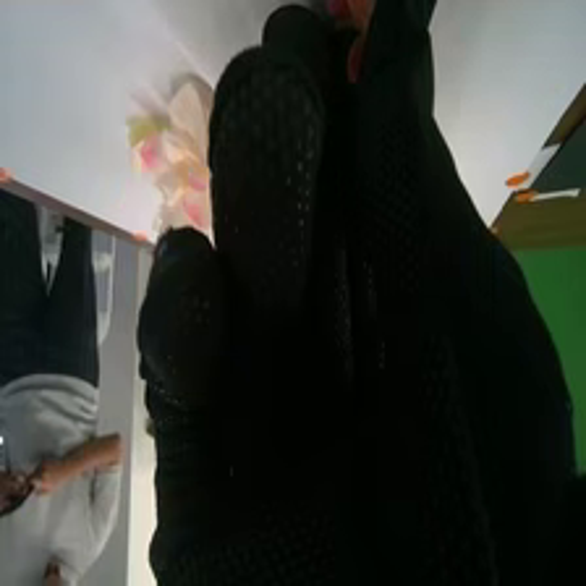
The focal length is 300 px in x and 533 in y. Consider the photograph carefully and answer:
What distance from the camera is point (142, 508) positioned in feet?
9.328

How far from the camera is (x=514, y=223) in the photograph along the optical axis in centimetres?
24.0

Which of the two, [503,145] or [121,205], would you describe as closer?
[503,145]

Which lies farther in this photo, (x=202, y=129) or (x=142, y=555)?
(x=142, y=555)

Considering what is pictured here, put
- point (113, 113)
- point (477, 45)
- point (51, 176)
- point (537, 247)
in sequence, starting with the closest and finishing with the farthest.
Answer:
point (477, 45)
point (113, 113)
point (51, 176)
point (537, 247)

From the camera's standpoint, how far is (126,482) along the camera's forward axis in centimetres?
273.7

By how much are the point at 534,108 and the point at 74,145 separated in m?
0.226

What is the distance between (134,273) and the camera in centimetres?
278.3

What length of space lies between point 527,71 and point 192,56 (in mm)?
128

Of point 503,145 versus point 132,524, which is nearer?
point 503,145

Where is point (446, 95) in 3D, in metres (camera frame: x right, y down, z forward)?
(0.063, -0.047, 0.124)

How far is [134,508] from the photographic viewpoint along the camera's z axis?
2.785m

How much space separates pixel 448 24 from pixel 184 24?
3.51 inches

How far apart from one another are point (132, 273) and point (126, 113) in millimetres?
3002

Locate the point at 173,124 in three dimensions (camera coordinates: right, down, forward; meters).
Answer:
(-0.054, -0.041, 0.130)

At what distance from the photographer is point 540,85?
0.388 feet

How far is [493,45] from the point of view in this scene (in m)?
0.104

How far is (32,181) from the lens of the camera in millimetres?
187

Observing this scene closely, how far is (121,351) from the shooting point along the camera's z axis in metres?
2.710

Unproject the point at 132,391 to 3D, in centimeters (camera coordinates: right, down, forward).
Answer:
(-154.9, 53.2, 278.0)

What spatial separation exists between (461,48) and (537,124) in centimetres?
6.4

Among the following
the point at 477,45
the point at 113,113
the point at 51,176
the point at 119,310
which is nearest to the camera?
the point at 477,45

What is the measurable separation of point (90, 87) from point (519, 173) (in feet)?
0.748
